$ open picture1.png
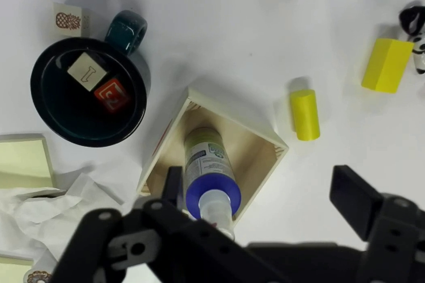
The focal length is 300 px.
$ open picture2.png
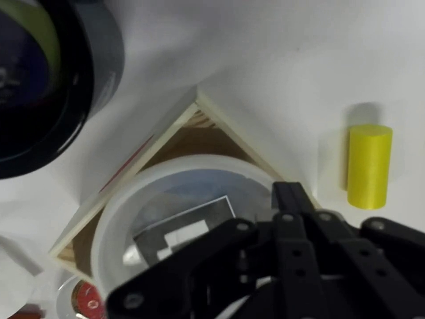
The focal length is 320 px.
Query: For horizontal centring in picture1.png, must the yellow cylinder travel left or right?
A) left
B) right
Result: A)
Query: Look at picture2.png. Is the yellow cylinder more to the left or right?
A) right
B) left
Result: A)
